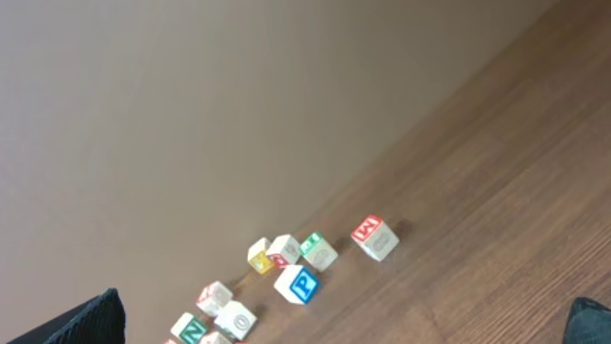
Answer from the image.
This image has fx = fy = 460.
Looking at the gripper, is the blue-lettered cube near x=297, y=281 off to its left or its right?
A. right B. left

B.

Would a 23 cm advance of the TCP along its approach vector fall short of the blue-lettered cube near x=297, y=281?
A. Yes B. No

A.

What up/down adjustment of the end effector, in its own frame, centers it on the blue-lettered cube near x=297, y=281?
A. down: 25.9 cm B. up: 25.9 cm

A.

